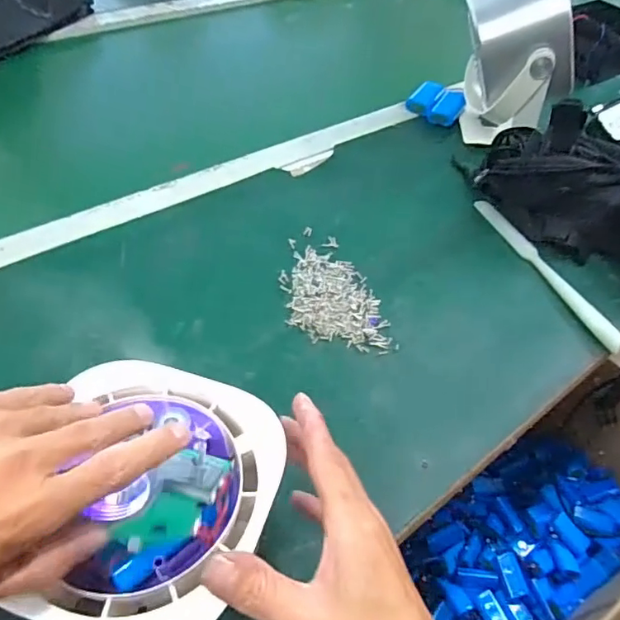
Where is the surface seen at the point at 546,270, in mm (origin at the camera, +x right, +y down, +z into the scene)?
(241, -40, 538)

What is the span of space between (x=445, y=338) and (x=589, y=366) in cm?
13.1

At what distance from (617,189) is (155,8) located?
0.772 meters

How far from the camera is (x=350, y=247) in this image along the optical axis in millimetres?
561

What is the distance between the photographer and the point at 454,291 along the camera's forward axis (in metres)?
0.527

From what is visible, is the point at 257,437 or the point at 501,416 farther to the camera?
the point at 501,416

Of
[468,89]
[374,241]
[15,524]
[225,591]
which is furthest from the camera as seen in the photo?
[468,89]

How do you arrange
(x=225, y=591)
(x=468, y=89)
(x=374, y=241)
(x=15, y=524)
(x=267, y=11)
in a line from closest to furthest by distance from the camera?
1. (x=15, y=524)
2. (x=225, y=591)
3. (x=374, y=241)
4. (x=468, y=89)
5. (x=267, y=11)

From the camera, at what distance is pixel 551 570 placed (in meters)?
0.852

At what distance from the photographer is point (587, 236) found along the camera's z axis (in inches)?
21.75

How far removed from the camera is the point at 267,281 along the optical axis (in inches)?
20.59

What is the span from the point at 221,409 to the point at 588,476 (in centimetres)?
86.5

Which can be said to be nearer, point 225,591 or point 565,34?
point 225,591

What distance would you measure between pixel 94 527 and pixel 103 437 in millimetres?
40

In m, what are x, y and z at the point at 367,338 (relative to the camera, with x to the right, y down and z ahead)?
(0.052, 0.026, 0.481)

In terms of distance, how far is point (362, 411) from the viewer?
427 millimetres

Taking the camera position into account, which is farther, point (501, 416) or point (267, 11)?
point (267, 11)

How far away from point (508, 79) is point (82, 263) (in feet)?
1.714

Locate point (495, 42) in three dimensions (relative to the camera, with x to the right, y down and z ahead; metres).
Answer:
(0.215, -0.309, 0.616)

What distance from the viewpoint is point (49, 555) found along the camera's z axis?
229 mm

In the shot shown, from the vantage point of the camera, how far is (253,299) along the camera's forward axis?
1.665ft

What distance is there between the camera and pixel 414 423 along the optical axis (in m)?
0.426

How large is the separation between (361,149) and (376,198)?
97 mm
